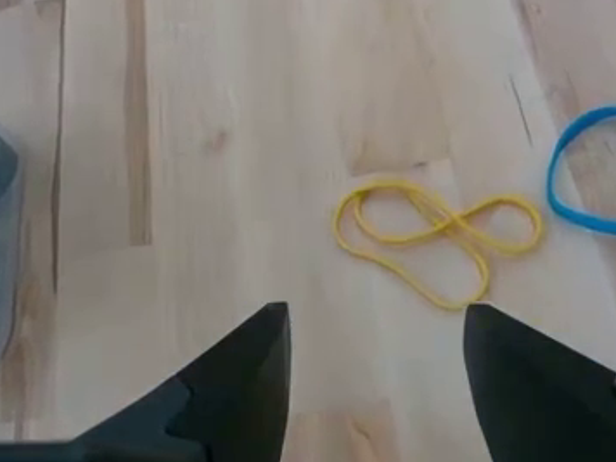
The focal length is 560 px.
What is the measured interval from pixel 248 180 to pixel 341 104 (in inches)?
2.14

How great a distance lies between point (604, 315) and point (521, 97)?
9.8 centimetres

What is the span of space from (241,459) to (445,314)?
0.154 meters

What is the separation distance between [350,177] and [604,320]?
0.113 m

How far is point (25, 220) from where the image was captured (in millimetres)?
258

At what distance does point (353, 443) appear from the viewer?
0.659 feet

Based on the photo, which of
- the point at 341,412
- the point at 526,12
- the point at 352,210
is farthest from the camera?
the point at 526,12

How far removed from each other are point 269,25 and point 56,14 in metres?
0.118

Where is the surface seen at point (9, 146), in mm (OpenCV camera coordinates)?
(-141, -40, 269)

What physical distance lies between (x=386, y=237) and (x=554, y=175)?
7.3cm

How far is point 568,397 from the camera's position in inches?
2.68

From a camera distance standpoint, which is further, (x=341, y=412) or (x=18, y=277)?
(x=18, y=277)

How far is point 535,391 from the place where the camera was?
76mm

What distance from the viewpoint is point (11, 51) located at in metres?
0.296

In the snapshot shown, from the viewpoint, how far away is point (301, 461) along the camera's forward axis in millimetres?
202

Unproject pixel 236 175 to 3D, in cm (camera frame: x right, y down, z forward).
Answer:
(-3.1, -2.4, 24.8)

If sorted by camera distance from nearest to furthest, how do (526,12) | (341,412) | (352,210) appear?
(341,412)
(352,210)
(526,12)

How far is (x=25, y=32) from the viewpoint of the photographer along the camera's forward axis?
30.0cm

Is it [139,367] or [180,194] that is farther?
[180,194]

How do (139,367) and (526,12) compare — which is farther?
(526,12)

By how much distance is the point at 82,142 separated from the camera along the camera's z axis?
0.879 ft

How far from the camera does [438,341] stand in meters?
0.209

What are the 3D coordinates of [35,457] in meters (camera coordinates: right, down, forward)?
(-0.017, 0.014, 0.035)
